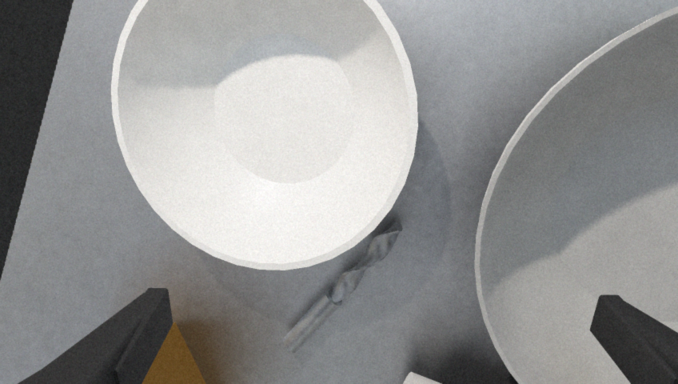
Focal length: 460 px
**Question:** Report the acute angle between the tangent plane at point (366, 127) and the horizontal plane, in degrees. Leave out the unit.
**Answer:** 38

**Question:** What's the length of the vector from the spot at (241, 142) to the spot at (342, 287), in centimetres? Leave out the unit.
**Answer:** 8.3

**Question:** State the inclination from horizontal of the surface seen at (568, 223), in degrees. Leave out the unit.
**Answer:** 0

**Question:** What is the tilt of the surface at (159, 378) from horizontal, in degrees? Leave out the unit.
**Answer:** 90

